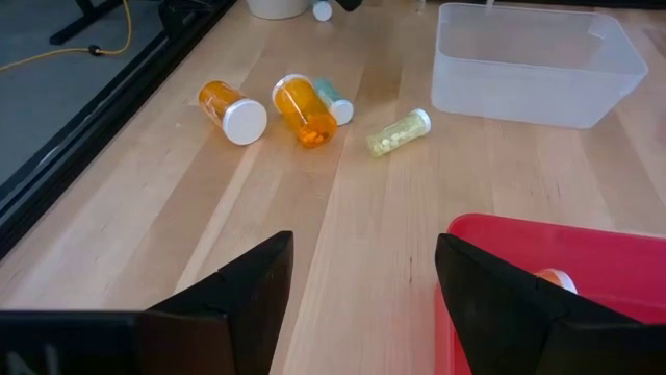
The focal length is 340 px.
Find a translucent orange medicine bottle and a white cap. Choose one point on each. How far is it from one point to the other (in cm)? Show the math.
Translucent orange medicine bottle: pixel (299, 104), depth ≈ 33.1 cm
White cap: pixel (244, 120), depth ≈ 32.5 cm
Difference across the image ≈ 5.5 cm
Depth difference = 33.1 - 32.5 = 0.6 cm
Total distance = √(difference across the image² + depth difference²) = √(5.5² + 0.6²) = 5.5 cm
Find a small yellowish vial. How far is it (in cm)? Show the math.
Location: (410, 128)
Edge pixels: (368, 148), (429, 117)
Span in pixels = √((429 - 368)² + (148 - 117)²) = 68 px
Physical span ≈ 6.7 cm
Distance = focal length · physical span / span in pixels = 340 · 6.7 / 68 = 33.5 cm
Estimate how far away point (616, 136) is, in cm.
34.7
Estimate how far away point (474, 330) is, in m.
0.082
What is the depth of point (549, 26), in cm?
39.5
